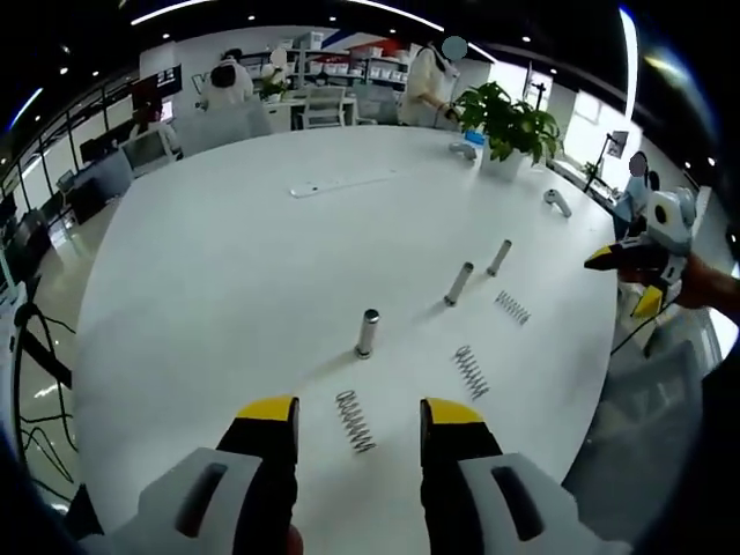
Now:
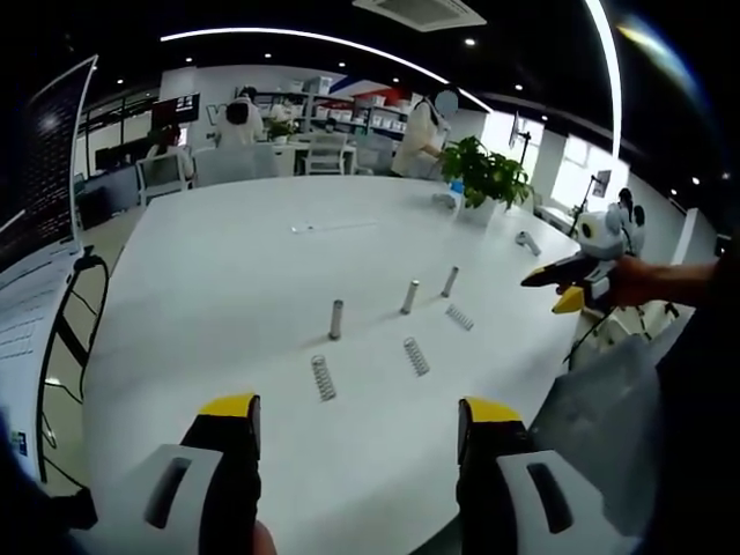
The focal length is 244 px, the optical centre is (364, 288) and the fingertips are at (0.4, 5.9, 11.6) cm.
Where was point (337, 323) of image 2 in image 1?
[368, 339]
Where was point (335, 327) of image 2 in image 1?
[366, 343]
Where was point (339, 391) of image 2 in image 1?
[377, 435]
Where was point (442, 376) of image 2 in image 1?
[501, 394]
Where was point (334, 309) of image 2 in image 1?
[365, 321]
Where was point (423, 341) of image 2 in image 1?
[477, 346]
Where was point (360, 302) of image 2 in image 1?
[392, 292]
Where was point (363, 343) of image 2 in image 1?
[402, 354]
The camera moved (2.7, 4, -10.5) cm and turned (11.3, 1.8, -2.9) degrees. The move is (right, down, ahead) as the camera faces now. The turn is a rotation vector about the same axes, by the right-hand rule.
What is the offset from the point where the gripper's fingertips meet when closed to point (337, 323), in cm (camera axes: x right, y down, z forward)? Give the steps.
Same point in image 1: (368, 339)
Lens distortion: small
Corrected for the turn = (368, 339) rotated by (-11.3, -1.8, 2.9) degrees = (356, 392)
Disparity in y = 392 - 323 = 69 px
Pixels from centre = 392 - 288 = 104 px
Depth = (focal length * move down - pixels from centre * move ahead) / disparity = (244 * 4 - 104 * (-10.5)) / 69 = (976 - (-1092)) / 69 = 2068 / 69 = 30.0 cm
Right of the camera = (x - centre x) * depth / focal length = (337 - 364) * 30.0 / 244 = -3.3 cm
Down from the camera = (y - centre y) * depth / focal length = (323 - 288) * 30.0 / 244 = 4.3 cm
Offset = (right, down, depth) - fingertips = (-3.3, 4.3, 30.0) - (0.4, 5.9, 11.6) = (-3.7, -1.6, 18.4) cm
Between the fingers? no
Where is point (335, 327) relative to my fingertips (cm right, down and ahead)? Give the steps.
Same point in image 1: (366, 343)
Lens distortion: small
Corrected for the turn = (366, 343) rotated by (-11.3, -1.8, 2.9) degrees = (354, 397)
Disparity in y = 397 - 327 = 70 px
Pixels from centre = 397 - 288 = 109 px
Depth = (focal length * move down - pixels from centre * move ahead) / disparity = (244 * 4 - 109 * (-10.5)) / 70 = (976 - (-1144.5)) / 70 = 2120.5 / 70 = 30.3 cm
Right of the camera ≈ -3.6 cm
Down from the camera ≈ 5.0 cm
Offset = (right, down, depth) - fingertips = (-3.6, 5.0, 30.3) - (0.4, 5.9, 11.6) = (-4.0, -0.9, 18.7) cm
Between the fingers? no
